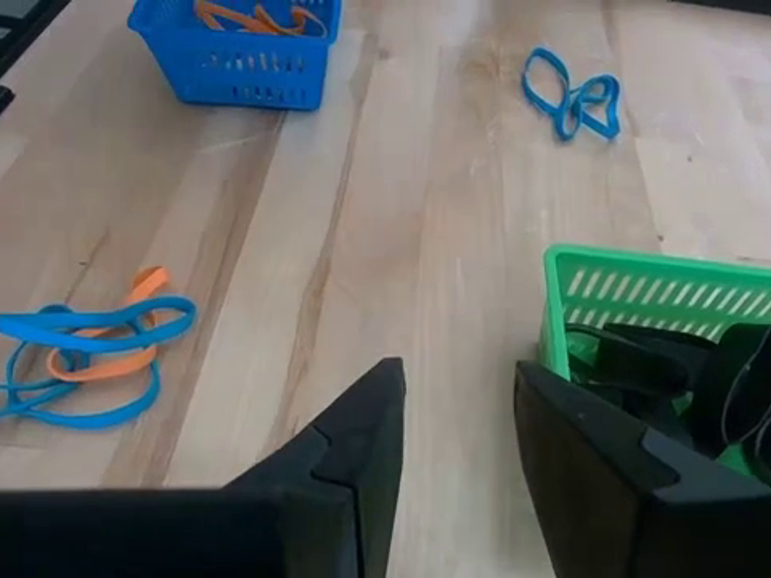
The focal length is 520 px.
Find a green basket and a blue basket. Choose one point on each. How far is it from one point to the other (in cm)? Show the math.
Green basket: at (660, 291), depth ≈ 23.2 cm
Blue basket: at (233, 66), depth ≈ 30.2 cm
Offset in the image plane ≈ 25.3 cm
Depth offset = 30.2 − 23.2 = 7.0 cm
Total distance = √(offset in the image plane² + depth offset²) = √(25.3² + 7.0²) = 26.3 cm
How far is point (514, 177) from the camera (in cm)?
32.4
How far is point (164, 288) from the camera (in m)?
0.25
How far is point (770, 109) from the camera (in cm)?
39.7
